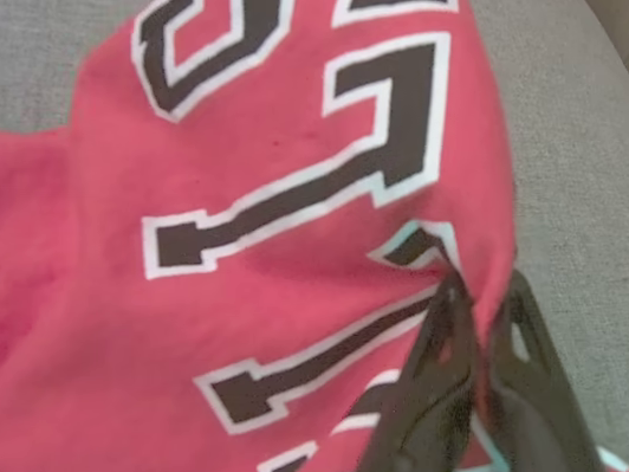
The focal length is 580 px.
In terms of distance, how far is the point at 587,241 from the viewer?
0.711ft

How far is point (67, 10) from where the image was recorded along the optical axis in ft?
0.781

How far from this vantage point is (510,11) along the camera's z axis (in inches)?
11.89

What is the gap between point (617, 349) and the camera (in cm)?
19.3

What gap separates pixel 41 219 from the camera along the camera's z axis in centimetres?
17.9

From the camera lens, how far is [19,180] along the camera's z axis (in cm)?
18.4

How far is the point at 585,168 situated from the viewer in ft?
0.790

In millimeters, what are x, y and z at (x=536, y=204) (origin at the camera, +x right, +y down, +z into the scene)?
(88, -13, 222)

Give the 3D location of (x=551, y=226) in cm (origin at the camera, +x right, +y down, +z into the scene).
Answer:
(9.2, -0.4, 21.7)

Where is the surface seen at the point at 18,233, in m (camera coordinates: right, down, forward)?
(-0.076, -0.001, 0.179)

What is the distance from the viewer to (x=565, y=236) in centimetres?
21.6

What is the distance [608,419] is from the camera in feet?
0.585
